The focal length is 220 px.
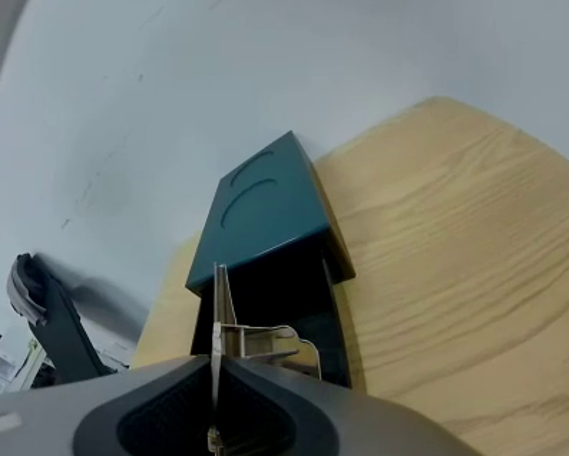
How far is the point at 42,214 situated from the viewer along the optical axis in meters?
0.369

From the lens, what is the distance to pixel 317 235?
16.5cm

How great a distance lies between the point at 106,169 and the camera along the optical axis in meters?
0.343

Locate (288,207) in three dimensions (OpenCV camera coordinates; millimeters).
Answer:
(4, -19, 201)

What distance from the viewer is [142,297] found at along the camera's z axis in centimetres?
60.8

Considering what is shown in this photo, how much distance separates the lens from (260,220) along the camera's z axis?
0.212 m

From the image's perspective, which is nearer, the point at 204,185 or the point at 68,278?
the point at 204,185

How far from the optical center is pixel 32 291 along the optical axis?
15.33 inches

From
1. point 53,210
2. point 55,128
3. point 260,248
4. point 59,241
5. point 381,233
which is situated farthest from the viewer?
point 59,241

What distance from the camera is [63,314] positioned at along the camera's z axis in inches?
15.83

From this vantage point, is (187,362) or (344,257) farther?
(344,257)

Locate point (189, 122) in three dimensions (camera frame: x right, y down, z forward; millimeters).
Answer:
(-145, -179, 322)

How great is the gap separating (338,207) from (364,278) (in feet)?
0.352

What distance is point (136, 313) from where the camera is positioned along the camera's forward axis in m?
0.670

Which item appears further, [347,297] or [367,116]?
[367,116]

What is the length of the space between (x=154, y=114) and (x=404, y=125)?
0.394 m

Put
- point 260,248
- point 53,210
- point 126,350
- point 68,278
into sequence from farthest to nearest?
point 126,350
point 68,278
point 53,210
point 260,248

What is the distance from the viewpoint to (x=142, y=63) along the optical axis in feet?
0.829

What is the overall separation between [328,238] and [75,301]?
3.579ft

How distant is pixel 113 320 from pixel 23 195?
26.31 inches

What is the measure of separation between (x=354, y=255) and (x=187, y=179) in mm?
322

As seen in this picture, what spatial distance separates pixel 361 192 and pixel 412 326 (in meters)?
0.166

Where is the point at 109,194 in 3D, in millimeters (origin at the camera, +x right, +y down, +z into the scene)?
(-374, -88, 375)
